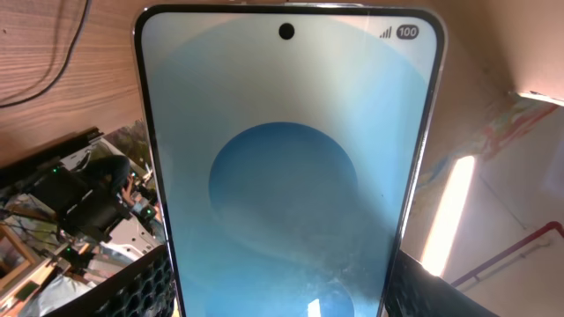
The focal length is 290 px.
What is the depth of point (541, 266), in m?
2.25
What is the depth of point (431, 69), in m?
0.07
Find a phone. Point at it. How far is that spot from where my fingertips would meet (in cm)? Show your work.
Where the fingertips would meet: pixel (279, 260), depth: about 9.5 cm
Phone: pixel (288, 87), depth: about 6.8 cm
Forward = object depth - fingertip depth = 6.8 - 9.5 = -2.7 cm
Right of the fingertips: about 0.2 cm
Down from the fingertips: about -5.1 cm
Straight-line distance = sqrt(forward^2 + right^2 + down^2) = sqrt((-2.7)^2 + 0.2^2 + (-5.1)^2) = 5.8 cm
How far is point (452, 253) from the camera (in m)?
2.35
